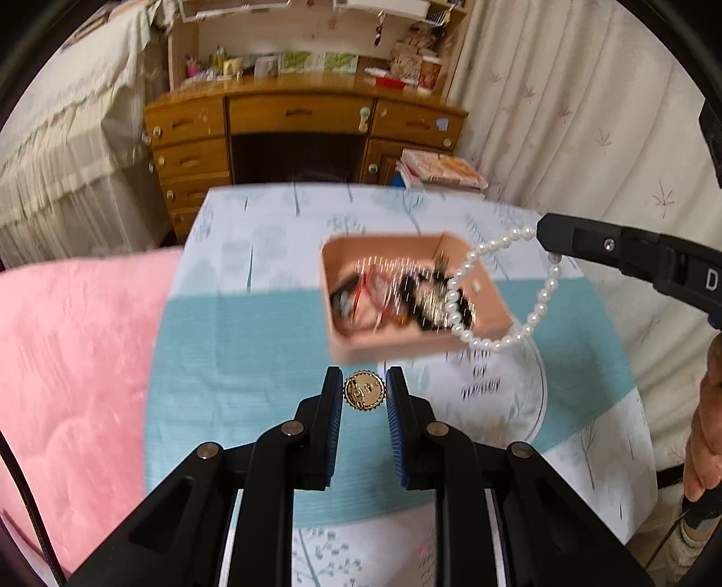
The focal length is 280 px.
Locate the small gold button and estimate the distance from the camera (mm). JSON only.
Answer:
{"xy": [363, 391], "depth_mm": 122}

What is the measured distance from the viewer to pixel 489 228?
417mm

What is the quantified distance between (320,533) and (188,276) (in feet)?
0.966

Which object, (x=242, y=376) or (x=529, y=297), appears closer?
(x=242, y=376)

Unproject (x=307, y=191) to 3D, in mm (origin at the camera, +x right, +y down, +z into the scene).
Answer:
(-79, -177, 397)

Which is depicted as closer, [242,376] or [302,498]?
[302,498]

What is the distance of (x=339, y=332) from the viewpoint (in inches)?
10.25

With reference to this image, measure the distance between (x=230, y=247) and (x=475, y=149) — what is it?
0.939 metres

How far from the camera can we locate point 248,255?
12.11 inches

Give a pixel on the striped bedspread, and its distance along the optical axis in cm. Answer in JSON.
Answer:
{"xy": [253, 361], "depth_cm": 23.6}

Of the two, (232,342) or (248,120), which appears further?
(248,120)

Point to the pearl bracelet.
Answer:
(497, 298)

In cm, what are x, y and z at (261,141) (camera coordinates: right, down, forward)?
(-43.4, -73.9, 102.8)

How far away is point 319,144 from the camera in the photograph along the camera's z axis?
3.647 ft

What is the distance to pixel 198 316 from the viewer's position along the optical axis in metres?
0.252

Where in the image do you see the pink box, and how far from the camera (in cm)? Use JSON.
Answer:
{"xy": [406, 348], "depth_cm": 23.7}

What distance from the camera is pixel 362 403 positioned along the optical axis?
11.9 centimetres

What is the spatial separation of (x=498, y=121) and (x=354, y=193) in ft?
2.286

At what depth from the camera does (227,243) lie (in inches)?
12.39

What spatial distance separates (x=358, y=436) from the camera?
0.212 meters

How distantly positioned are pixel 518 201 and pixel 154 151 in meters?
1.277

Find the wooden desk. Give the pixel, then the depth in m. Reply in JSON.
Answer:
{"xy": [298, 118], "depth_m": 0.756}
